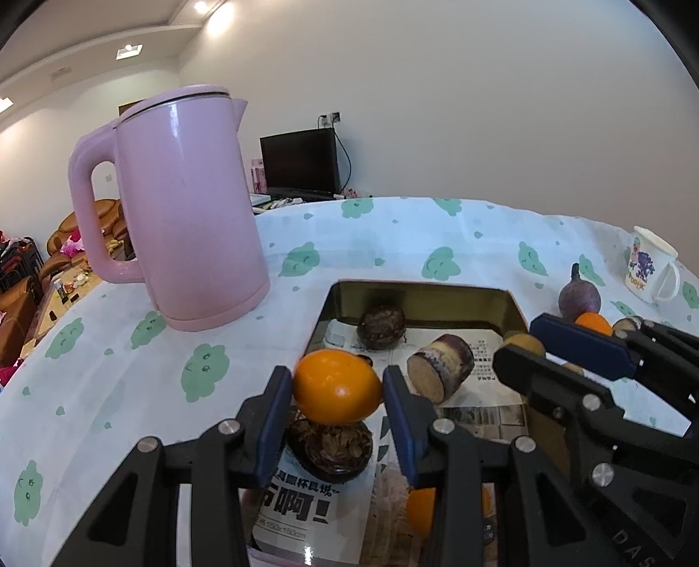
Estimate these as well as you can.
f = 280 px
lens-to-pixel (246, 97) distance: 2.016 m.
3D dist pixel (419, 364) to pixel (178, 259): 0.215 m.
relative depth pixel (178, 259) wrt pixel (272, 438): 0.143 m.
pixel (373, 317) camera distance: 0.217 m.
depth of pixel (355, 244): 0.358 m.
